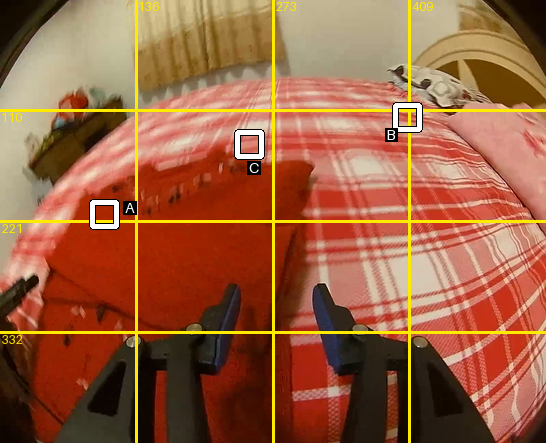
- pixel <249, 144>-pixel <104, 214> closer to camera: pixel <104, 214>
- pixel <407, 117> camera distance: 0.389 m
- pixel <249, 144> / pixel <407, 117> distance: 0.409 m
